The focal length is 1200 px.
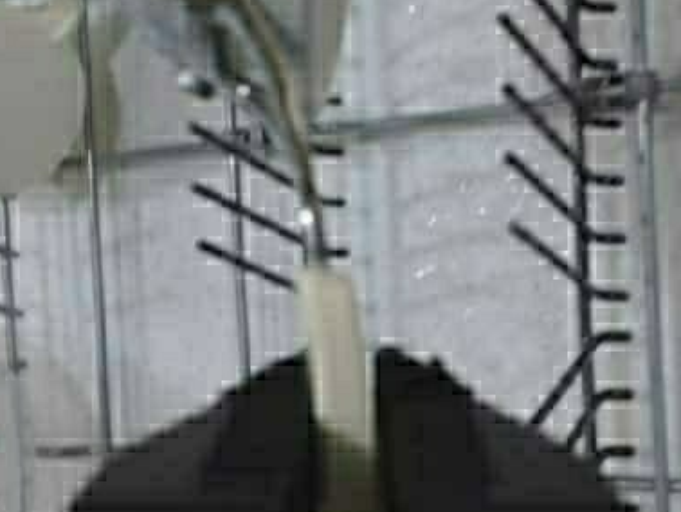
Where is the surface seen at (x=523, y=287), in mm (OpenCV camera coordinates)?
(59, 10, 385)

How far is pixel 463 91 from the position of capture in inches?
15.37

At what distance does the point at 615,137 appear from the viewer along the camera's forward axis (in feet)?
1.205

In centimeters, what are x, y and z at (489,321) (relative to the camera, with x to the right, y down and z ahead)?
(4.9, 2.2, 39.2)

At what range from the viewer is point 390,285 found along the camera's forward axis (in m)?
0.407

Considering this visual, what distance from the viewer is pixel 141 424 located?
45.2cm

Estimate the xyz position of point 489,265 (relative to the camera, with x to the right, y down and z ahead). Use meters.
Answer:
(0.048, 0.003, 0.391)

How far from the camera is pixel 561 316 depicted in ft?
1.247

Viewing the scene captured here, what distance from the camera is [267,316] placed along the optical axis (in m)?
0.424

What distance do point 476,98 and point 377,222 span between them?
0.178 feet

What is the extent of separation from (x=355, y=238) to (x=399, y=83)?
54 millimetres

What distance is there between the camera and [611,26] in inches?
14.40

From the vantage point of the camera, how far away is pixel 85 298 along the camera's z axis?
0.468 meters

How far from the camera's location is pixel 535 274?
15.10 inches
